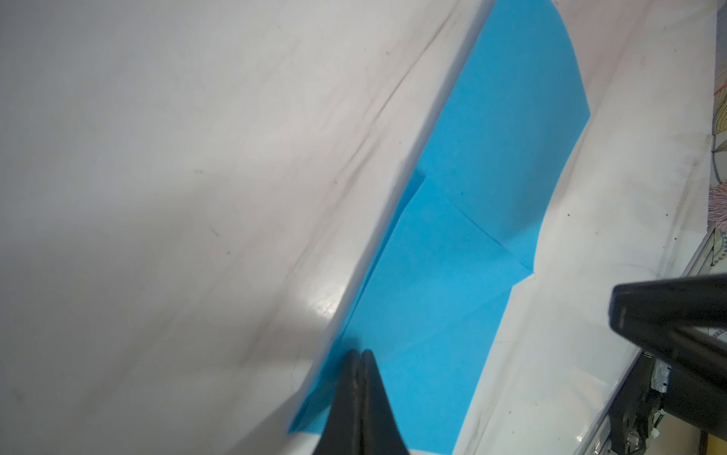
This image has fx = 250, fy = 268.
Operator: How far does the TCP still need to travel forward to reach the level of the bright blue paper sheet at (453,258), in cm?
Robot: 3.6
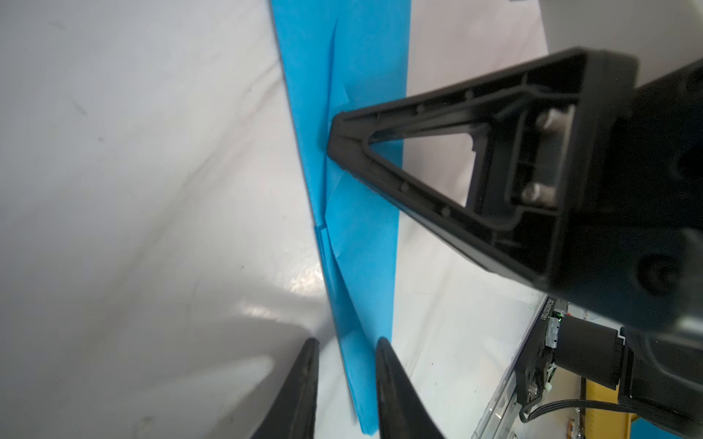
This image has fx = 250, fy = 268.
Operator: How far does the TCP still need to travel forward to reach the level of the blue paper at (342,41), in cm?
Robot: 5.2
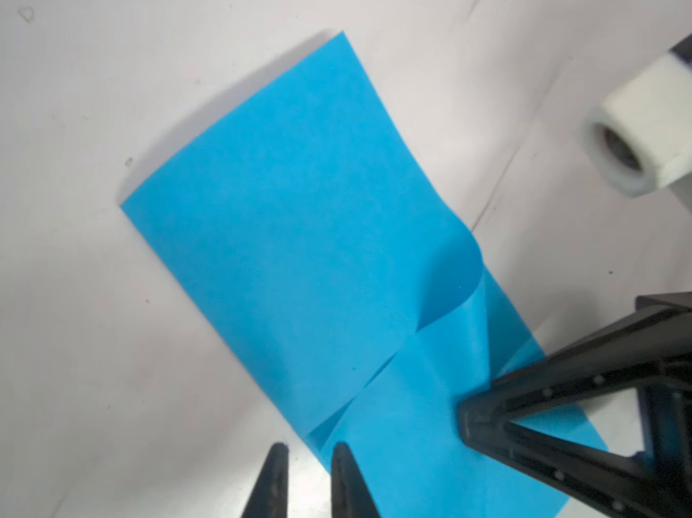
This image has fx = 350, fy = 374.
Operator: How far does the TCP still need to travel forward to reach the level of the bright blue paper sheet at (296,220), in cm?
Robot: 6.0
